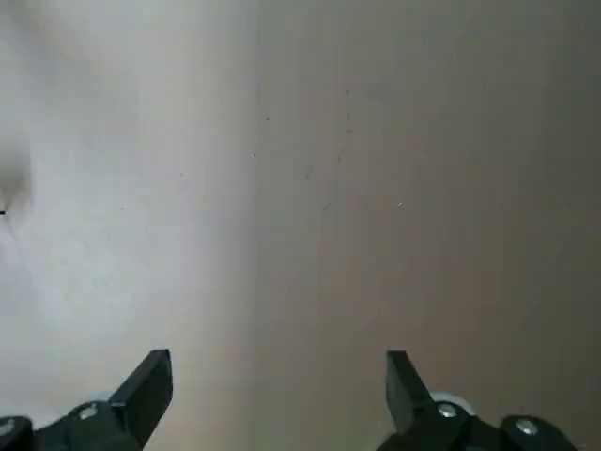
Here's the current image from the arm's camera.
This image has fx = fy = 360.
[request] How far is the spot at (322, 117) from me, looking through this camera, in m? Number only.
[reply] 0.528
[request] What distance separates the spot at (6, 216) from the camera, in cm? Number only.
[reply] 57.2
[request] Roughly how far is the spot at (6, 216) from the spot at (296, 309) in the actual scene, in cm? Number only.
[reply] 48.4
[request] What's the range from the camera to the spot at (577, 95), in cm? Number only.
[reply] 51.0
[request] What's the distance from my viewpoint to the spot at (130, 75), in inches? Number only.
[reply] 20.8
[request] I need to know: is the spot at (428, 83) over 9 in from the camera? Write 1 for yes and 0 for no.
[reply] 1
